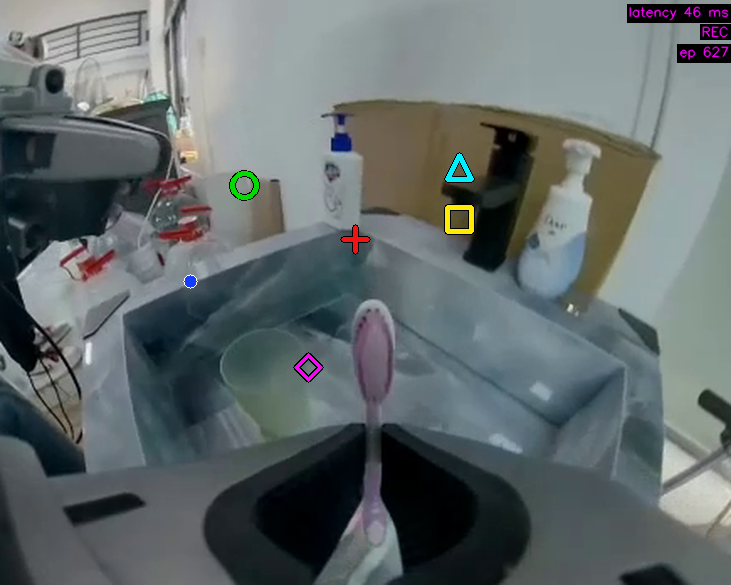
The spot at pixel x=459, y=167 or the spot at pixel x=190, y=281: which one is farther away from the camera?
The spot at pixel x=459, y=167.
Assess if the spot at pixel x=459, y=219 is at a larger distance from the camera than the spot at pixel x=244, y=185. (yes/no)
No.
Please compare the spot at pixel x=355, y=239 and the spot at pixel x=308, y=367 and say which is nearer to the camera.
The spot at pixel x=308, y=367.
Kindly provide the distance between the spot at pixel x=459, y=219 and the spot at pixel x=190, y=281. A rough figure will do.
41 cm.
